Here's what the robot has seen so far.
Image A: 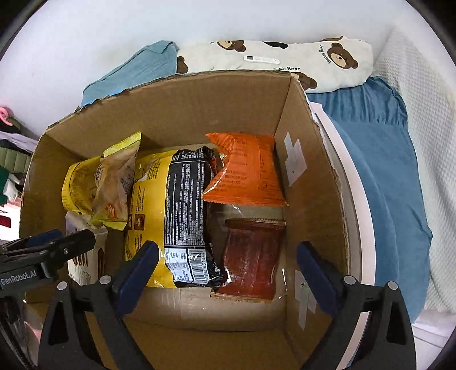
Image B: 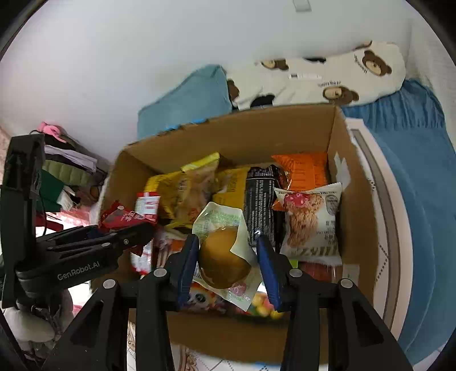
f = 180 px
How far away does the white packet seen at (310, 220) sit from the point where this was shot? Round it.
7 inches
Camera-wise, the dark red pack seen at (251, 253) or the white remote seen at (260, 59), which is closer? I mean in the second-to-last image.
The dark red pack
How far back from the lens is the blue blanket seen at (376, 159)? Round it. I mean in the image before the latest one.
20 inches
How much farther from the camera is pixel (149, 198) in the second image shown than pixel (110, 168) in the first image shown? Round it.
4 inches
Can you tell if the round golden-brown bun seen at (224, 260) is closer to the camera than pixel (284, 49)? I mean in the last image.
Yes
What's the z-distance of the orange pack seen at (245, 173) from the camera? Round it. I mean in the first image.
6 inches
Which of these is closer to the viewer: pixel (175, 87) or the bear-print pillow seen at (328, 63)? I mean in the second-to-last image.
Pixel (175, 87)
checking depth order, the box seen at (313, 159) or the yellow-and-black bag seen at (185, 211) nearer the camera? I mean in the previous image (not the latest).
The box
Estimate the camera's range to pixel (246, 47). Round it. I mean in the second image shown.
26 inches
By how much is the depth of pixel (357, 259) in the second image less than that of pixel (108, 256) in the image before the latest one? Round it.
2 inches
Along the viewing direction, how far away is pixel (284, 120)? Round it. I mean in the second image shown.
7 inches
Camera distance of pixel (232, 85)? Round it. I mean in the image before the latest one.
5 inches
